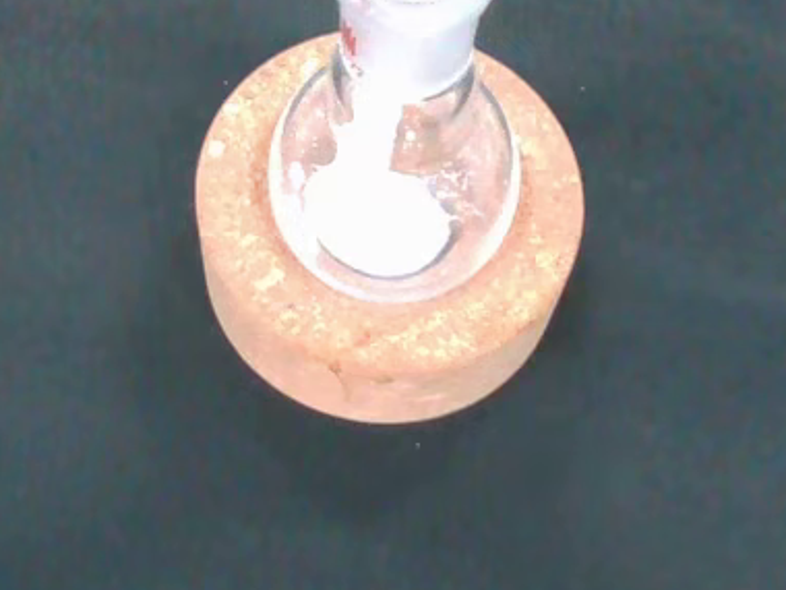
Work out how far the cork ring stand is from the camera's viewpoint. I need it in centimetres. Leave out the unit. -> 24.4
